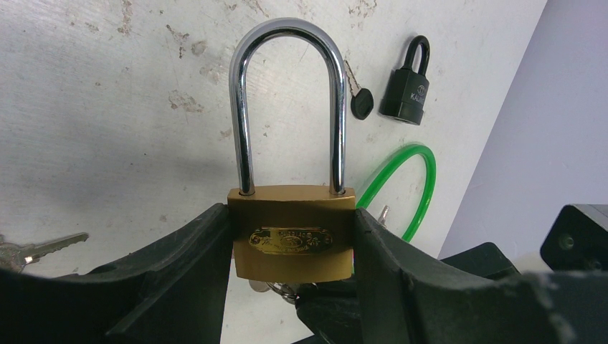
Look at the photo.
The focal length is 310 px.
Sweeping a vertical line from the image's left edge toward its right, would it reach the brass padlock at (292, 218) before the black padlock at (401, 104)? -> Yes
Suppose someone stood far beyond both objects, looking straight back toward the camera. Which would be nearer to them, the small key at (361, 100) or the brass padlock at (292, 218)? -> The small key
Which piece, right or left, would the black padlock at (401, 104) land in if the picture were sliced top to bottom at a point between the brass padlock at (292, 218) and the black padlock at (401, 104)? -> Right
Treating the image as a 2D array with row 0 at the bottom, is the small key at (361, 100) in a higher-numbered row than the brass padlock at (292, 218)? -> Yes
